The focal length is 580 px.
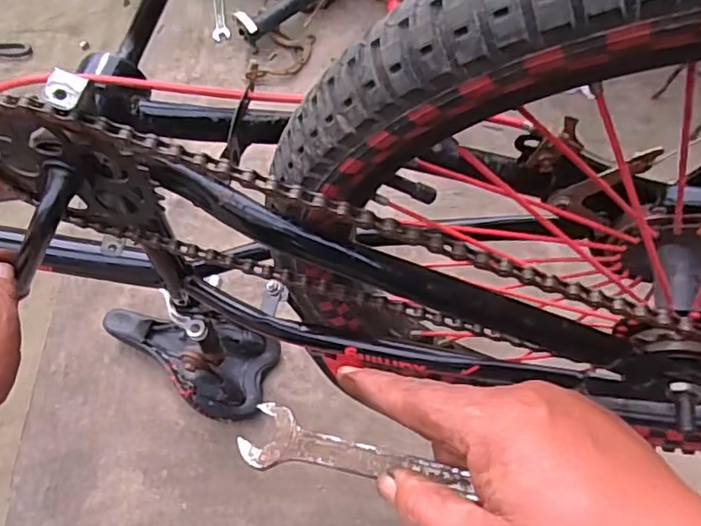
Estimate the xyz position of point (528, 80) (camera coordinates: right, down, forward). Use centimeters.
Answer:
(6.6, -6.9, 23.0)

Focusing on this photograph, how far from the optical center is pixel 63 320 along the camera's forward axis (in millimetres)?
761

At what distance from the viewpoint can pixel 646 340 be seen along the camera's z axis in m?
0.353

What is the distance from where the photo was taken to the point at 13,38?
3.031 ft

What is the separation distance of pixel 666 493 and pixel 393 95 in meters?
0.175

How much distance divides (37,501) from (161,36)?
2.410ft

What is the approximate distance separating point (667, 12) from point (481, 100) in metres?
0.067

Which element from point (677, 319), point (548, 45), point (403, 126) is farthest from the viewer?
point (677, 319)

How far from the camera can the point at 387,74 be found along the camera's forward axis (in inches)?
9.38

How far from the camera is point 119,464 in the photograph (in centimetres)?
69.3

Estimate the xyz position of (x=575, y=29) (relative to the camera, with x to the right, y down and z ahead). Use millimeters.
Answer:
(73, -77, 204)

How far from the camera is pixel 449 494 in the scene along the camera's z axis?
0.243 m

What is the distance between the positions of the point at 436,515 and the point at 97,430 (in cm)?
60.2

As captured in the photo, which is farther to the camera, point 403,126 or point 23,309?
point 23,309

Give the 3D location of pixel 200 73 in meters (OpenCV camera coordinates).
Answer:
(-0.248, -0.312, 0.934)

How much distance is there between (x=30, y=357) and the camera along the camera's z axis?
2.392 ft

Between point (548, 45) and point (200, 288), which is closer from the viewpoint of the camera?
point (548, 45)

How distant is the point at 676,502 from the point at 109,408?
0.668 metres

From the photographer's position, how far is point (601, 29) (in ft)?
0.663

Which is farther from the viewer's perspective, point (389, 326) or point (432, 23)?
point (389, 326)

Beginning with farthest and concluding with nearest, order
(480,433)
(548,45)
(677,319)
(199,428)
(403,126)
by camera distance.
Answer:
(199,428)
(677,319)
(403,126)
(480,433)
(548,45)

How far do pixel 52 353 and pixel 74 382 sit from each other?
0.052 meters

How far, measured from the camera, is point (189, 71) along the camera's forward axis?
931mm
